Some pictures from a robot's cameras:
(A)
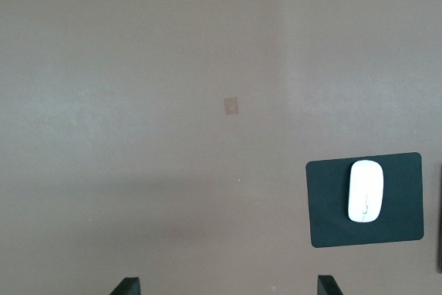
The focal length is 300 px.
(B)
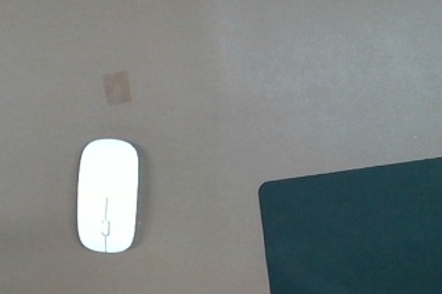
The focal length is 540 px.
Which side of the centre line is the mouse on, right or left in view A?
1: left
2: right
2

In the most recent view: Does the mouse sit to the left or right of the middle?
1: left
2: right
1

